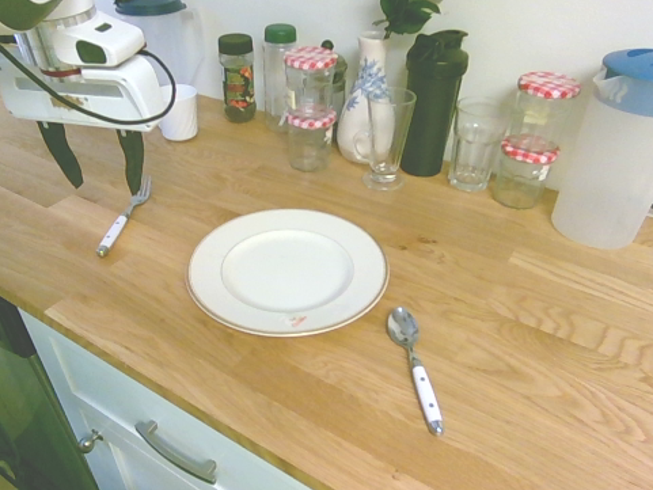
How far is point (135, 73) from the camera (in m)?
0.562
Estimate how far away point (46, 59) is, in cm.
55.2
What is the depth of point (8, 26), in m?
0.458
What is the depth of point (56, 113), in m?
0.624
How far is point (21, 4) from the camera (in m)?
0.444
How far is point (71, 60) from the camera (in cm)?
55.0
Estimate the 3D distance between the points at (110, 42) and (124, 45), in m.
0.013
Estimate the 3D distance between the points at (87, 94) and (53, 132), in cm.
9.1
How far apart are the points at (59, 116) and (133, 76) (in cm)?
12.7
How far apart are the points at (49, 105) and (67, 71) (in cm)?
6.5
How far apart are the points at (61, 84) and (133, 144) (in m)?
0.098
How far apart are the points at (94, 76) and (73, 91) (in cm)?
4.3
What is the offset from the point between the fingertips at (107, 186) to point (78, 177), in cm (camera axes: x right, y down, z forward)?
-3.9, -1.3, 0.1
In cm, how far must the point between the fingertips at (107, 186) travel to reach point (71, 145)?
6.6
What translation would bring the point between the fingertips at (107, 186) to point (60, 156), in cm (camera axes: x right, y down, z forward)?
-5.2, -3.4, -2.3
